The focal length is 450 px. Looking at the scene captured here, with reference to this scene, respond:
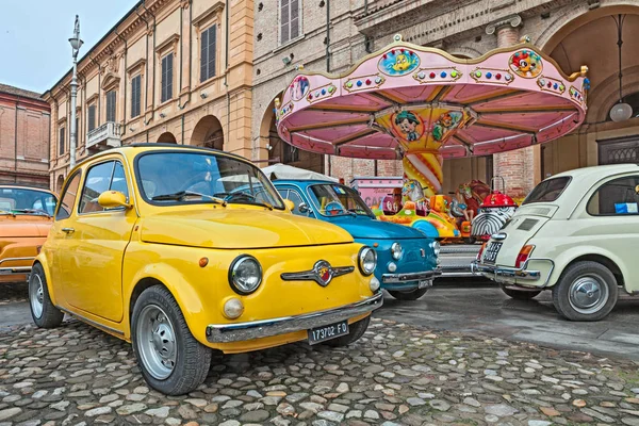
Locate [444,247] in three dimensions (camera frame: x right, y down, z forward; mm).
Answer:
(2301, 636, 8359)

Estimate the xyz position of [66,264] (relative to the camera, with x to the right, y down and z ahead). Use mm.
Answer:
(-2301, 470, 4137)

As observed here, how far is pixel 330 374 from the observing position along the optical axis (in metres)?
3.35

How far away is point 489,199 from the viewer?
983cm

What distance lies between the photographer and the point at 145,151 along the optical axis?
3857 millimetres

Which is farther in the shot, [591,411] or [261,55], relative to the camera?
[261,55]

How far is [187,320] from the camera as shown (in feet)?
9.13

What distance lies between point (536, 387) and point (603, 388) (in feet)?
1.48

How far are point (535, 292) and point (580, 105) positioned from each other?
15.2 feet

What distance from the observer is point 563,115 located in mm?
10758

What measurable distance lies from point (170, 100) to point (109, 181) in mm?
22040

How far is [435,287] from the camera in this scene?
823 centimetres

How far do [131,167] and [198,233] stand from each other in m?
1.17

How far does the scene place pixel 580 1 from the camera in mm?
10930

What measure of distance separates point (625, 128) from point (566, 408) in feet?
50.7

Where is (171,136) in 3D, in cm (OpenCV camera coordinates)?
(-827, -427, 2550)

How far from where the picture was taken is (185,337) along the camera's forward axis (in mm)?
2828

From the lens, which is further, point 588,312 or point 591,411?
point 588,312

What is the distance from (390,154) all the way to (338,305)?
1237 centimetres

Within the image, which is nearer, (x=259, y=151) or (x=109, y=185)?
(x=109, y=185)

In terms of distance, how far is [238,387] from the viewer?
122 inches

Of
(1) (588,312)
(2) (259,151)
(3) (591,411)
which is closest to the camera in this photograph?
(3) (591,411)

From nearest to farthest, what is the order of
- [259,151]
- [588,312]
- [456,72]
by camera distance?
[588,312], [456,72], [259,151]
